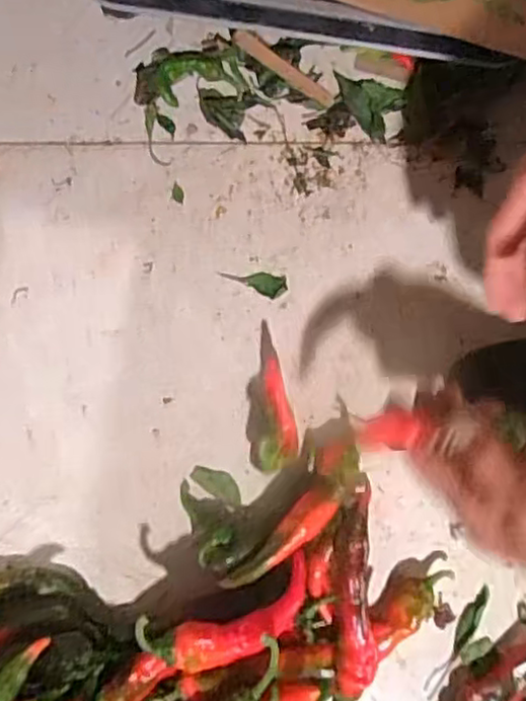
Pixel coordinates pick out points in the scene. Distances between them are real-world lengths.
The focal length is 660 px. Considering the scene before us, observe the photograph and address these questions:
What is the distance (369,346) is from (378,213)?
10.4cm

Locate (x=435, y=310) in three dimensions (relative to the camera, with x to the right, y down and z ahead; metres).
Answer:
(0.132, -0.035, 0.500)

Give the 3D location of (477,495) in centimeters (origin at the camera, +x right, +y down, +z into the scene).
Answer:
(10.9, 6.9, 34.9)

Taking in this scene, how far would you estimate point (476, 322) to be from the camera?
496mm

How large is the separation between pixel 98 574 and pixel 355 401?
0.215 meters

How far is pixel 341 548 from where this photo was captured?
0.462 metres

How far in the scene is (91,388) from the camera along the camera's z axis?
499mm

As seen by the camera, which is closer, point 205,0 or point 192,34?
point 205,0

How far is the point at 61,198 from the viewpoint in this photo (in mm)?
499

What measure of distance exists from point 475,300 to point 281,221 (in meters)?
0.161

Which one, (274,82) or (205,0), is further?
(274,82)

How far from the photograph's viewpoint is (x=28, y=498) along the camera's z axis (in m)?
0.497

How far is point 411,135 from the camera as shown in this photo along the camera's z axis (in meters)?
0.495

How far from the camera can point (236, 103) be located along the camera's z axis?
0.497 metres

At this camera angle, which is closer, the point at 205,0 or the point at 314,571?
the point at 205,0

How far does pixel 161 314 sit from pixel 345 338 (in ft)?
0.458

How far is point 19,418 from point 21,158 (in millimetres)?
197

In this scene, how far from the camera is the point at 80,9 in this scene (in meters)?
0.486

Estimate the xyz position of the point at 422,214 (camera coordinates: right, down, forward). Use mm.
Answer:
(125, -110, 500)

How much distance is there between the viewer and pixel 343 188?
50.0cm

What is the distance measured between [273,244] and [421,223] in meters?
0.117
